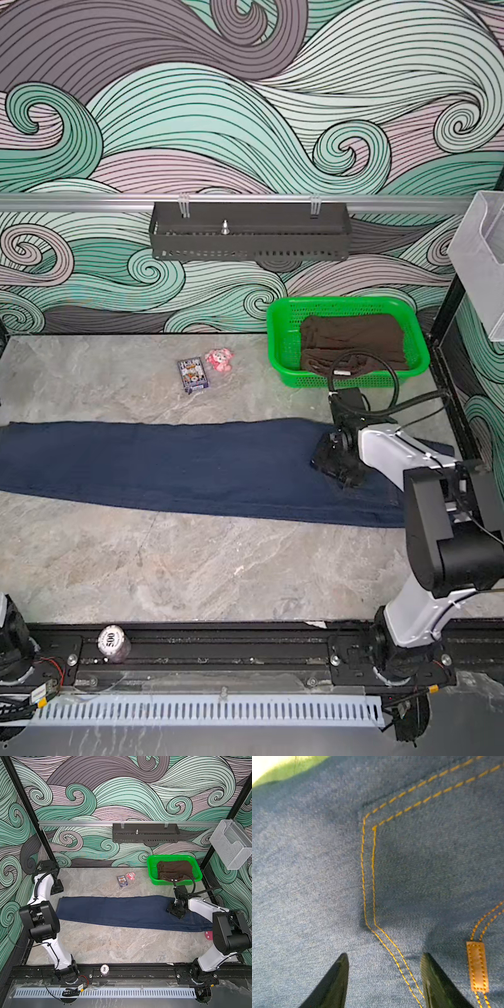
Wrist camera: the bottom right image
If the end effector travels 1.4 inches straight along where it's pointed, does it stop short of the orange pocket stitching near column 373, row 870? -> no
